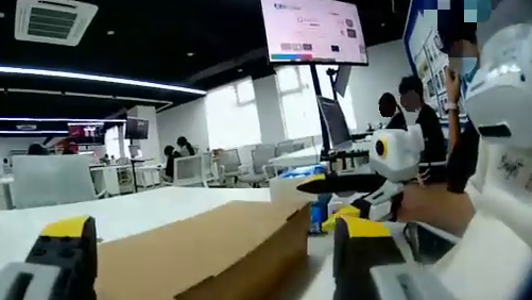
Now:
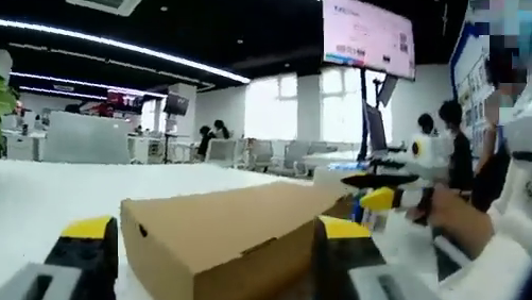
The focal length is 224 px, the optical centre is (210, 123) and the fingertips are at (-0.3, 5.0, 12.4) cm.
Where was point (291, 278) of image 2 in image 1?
[258, 296]
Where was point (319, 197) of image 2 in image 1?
[274, 213]
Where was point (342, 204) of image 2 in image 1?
[300, 216]
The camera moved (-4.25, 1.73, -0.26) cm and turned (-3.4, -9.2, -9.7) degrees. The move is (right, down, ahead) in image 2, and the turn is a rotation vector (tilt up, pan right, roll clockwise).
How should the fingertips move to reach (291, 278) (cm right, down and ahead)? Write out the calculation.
In image 1: (258, 296)
Lens distortion: too large to triangulate
Depth ≈ 18.8 cm
Right of the camera ≈ 8.7 cm
Down from the camera ≈ 16.8 cm
Offset = (right, down, depth) - fingertips = (8.7, 16.8, 18.8) - (-0.3, 5.0, 12.4) = (9.0, 11.8, 6.4) cm
Between the fingers? no
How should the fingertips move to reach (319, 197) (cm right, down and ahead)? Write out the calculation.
In image 1: (274, 213)
Lens distortion: too large to triangulate
Depth ≈ 28.0 cm
Right of the camera ≈ 15.4 cm
Down from the camera ≈ 10.6 cm
Offset = (right, down, depth) - fingertips = (15.4, 10.6, 28.0) - (-0.3, 5.0, 12.4) = (15.7, 5.6, 15.6) cm
Between the fingers? no
